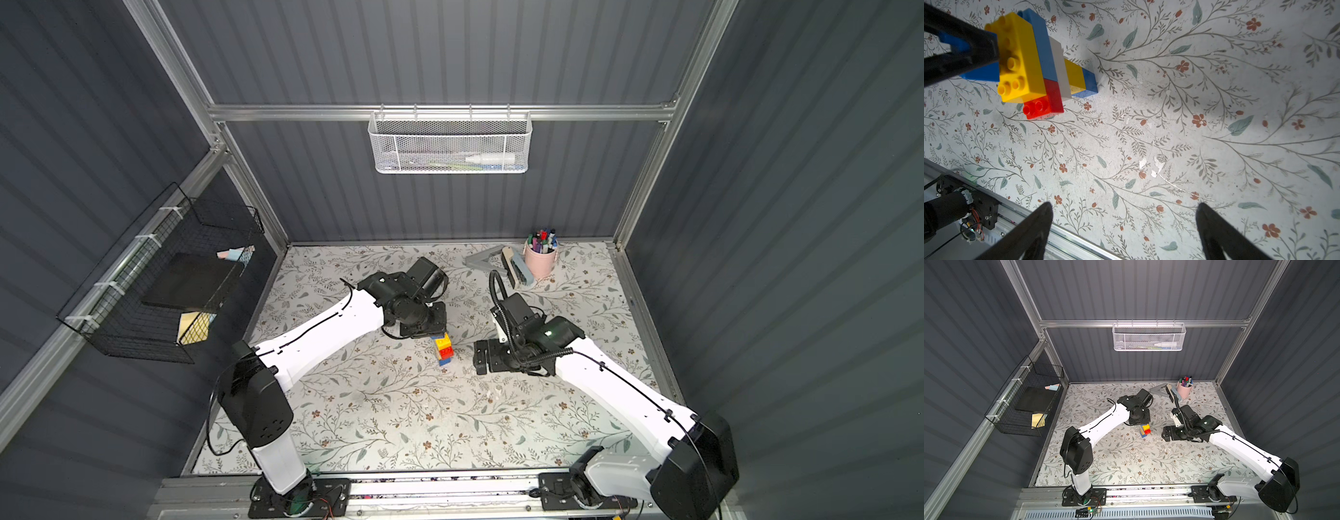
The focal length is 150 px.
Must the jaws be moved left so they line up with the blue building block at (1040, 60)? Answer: Yes.
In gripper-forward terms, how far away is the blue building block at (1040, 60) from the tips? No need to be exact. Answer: 9 centimeters.
